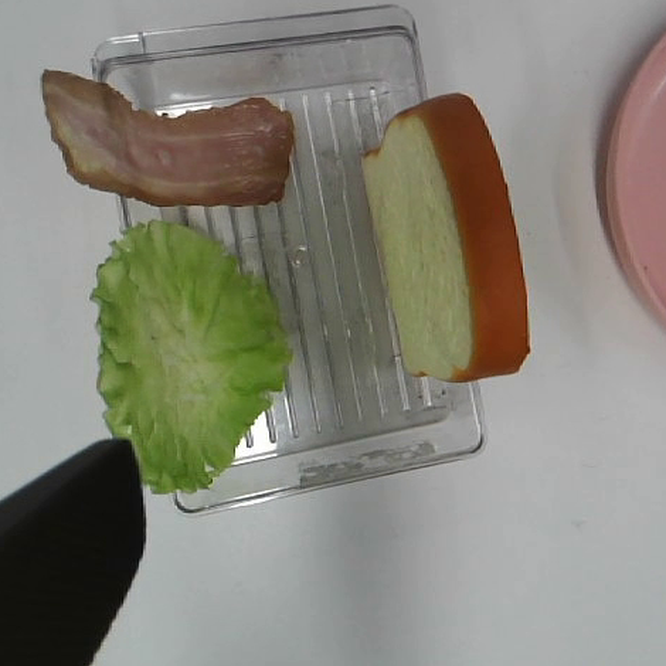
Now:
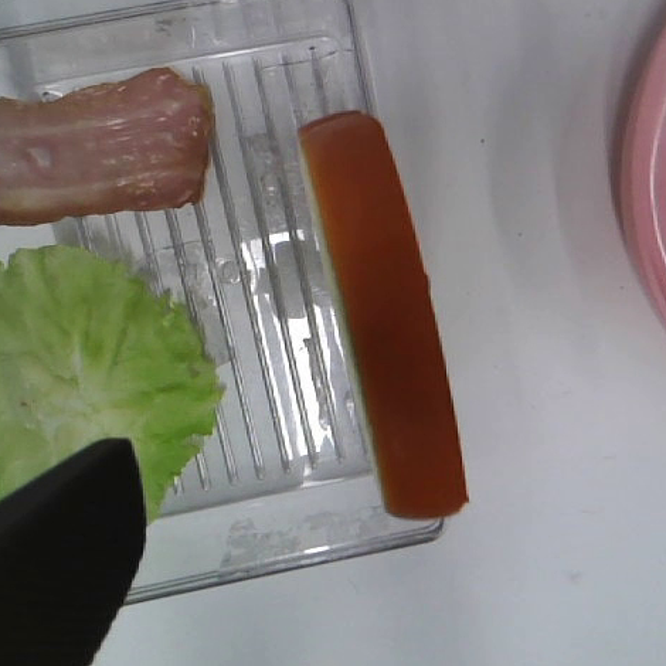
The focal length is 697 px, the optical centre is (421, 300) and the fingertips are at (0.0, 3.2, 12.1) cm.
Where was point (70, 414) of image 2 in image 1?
[178, 358]
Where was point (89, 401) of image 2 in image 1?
[190, 352]
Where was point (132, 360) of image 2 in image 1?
[223, 323]
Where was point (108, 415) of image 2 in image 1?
[203, 366]
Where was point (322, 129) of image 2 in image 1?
[430, 101]
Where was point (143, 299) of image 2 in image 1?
[234, 275]
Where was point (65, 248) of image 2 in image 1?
[181, 227]
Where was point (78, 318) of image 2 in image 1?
[187, 282]
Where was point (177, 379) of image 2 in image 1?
[257, 341]
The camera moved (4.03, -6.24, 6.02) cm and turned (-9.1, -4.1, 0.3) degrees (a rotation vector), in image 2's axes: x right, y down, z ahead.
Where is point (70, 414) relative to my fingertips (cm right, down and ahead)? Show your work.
Same point in image 1: (178, 358)
Lens distortion: small
Corrected for the turn = (178, 358) rotated by (9.1, 4.1, -0.3) degrees = (233, 248)
Parallax in y = 248 - 414 = -166 px
Pixels from centre = 248 - 300 = -52 px
Depth = (focal length × move down - pixels from centre × move ahead) / parallax = (697 × (-6.24) - (-52) × 6.02) / (-166) = (-4349.28 - (-313.04)) / (-166) = -4036.24 / (-166) = 24.3 cm
Right of the camera ≈ -12.1 cm
Down from the camera ≈ 3.9 cm
Offset = (right, down, depth) - fingertips = (-12.1, 3.9, 24.3) - (0.0, 3.2, 12.1) = (-12.1, 0.7, 12.2) cm
Would closing now pinch that exact spot? no
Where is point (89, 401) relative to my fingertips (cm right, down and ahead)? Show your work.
Same point in image 1: (190, 352)
Lens distortion: small
Corrected for the turn = (190, 352) rotated by (9.1, 4.1, -0.3) degrees = (244, 242)
Parallax in y = 242 - 401 = -159 px
Pixels from centre = 242 - 300 = -58 px
Depth = (focal length × move down - pixels from centre × move ahead) / parallax = (697 × (-6.24) - (-58) × 6.02) / (-159) = (-4349.28 - (-349.16)) / (-159) = -4000.12 / (-159) = 25.2 cm
Right of the camera ≈ -11.8 cm
Down from the camera ≈ 3.6 cm
Offset = (right, down, depth) - fingertips = (-11.8, 3.6, 25.2) - (0.0, 3.2, 12.1) = (-11.8, 0.4, 13.1) cm
Would closing now pinch that exact spot? no
